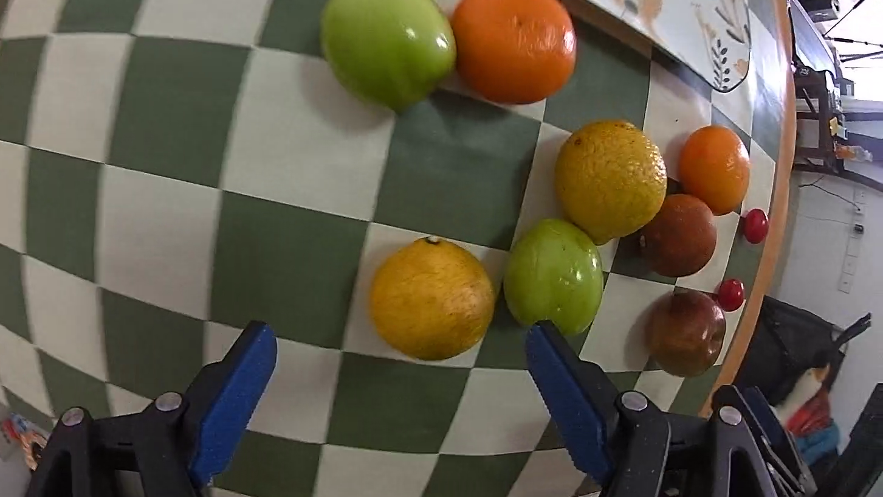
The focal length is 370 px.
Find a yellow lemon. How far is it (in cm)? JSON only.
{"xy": [432, 298], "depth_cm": 14.9}
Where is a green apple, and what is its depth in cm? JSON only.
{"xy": [553, 275], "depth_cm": 16.2}
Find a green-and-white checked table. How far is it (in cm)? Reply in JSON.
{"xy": [153, 112], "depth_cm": 15.4}
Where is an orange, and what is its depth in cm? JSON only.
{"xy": [513, 40], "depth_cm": 13.6}
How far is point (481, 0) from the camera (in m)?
0.14
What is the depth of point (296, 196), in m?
0.17
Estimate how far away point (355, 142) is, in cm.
17.3
